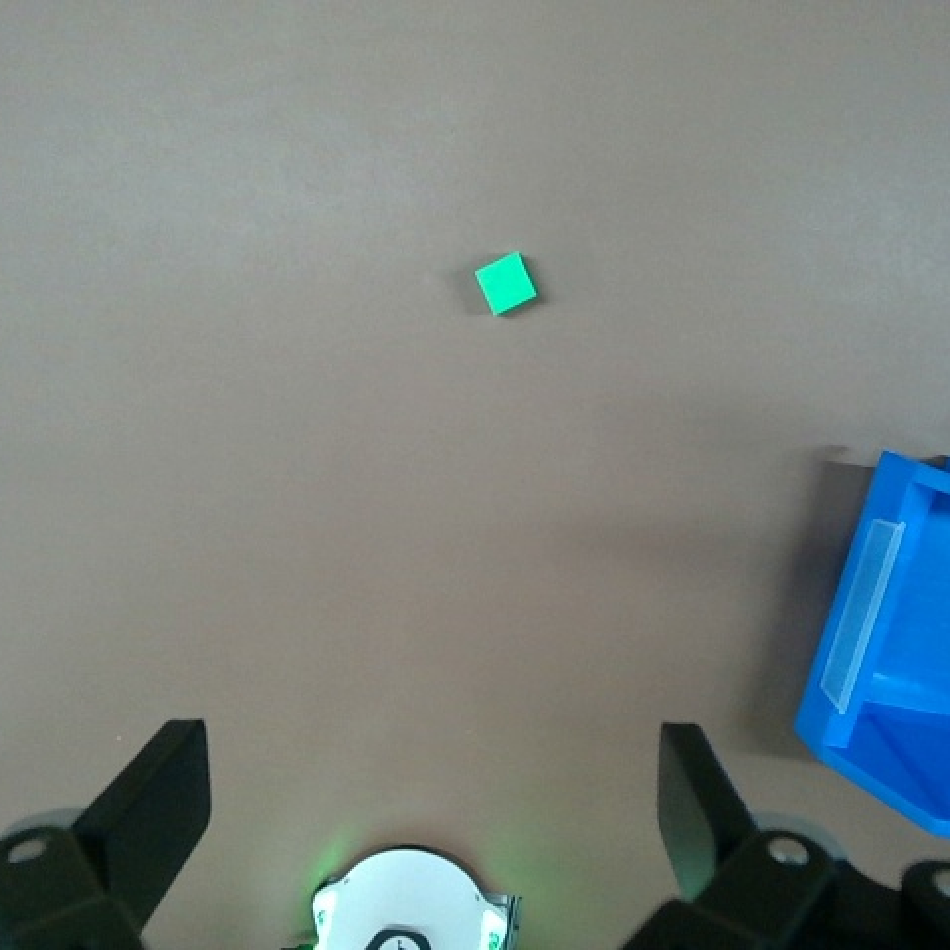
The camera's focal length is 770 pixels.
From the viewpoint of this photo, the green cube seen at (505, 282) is 57.9 cm away.
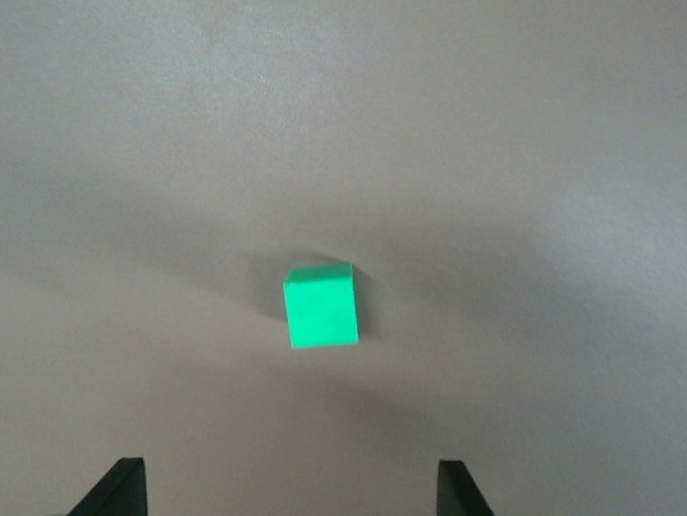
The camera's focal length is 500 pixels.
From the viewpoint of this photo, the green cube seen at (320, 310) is 24.3 cm away.
